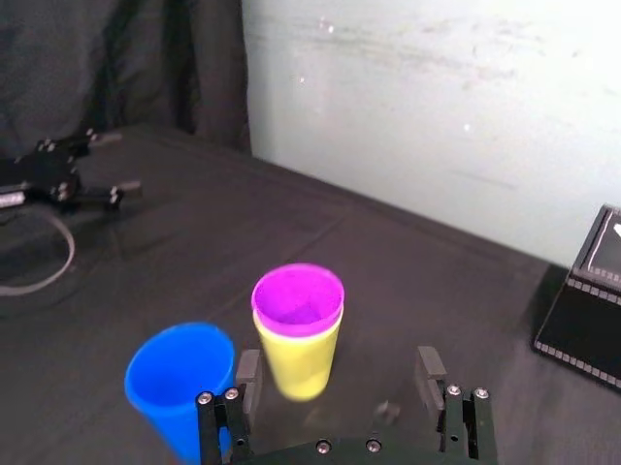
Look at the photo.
Input: Measured side to side, is the purple cup at column 298, row 299 larger than 40 mm? Write 1 for yes and 0 for no.
Output: 1
Input: How much is the distance from the yellow cup at column 296, row 363 to the blue cup at column 181, row 372? (in millimeters) Tell me briefly.
Output: Best guess: 84 mm.
